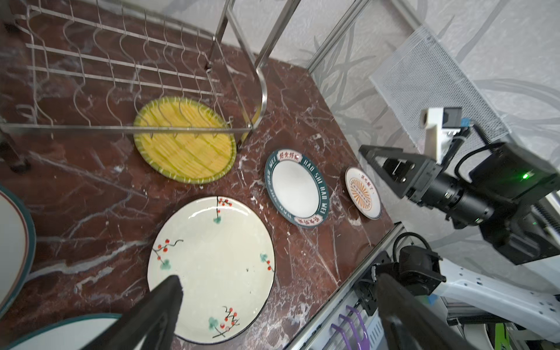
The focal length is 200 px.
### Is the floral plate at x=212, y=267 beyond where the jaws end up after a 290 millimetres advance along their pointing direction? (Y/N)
N

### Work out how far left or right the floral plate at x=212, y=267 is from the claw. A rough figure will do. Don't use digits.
left: one hundred two millimetres

